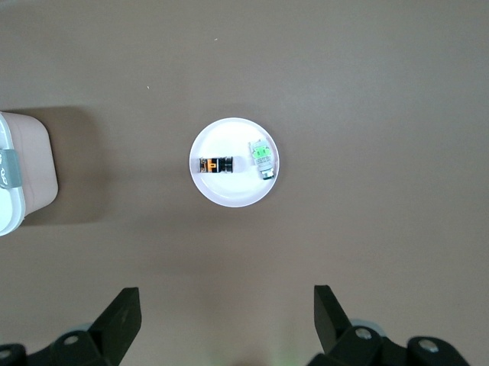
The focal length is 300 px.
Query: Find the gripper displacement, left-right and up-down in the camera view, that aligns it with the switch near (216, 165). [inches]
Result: Left: 2 in / up: 2 in
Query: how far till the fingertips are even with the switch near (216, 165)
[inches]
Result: 17 in
